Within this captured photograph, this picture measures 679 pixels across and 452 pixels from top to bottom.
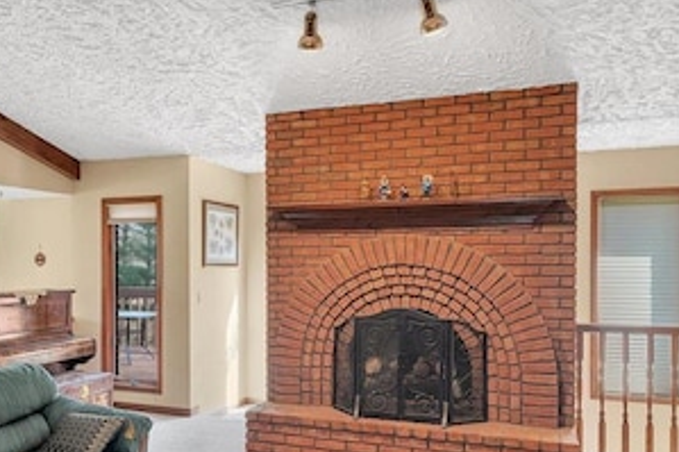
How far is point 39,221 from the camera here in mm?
6782

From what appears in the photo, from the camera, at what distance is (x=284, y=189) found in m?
5.31

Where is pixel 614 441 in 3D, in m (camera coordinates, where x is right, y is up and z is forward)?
(2.23, -1.81, 6.20)

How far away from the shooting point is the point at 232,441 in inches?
214

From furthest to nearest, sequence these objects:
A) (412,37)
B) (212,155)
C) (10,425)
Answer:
(212,155)
(412,37)
(10,425)

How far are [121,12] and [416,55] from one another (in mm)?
1816

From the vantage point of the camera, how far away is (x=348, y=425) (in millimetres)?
4744

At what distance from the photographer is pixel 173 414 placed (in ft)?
20.5

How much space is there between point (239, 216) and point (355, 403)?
121 inches

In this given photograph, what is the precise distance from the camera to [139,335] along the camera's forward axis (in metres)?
6.57

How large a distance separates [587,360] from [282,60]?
12.7 feet

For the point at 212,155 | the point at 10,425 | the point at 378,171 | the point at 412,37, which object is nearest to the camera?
the point at 10,425

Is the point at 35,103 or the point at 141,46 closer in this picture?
the point at 141,46

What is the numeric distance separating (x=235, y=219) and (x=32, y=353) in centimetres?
264

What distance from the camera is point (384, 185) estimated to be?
504 centimetres

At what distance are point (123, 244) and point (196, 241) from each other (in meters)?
0.80

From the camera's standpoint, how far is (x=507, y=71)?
4618 millimetres

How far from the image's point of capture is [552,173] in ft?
15.6

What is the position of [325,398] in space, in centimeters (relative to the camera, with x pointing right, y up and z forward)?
(-12, -126, 510)

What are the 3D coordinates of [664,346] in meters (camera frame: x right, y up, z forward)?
(2.67, -1.03, 6.39)

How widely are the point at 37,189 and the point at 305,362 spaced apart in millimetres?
3045

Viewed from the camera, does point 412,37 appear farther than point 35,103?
No

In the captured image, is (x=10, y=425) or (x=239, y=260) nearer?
(x=10, y=425)
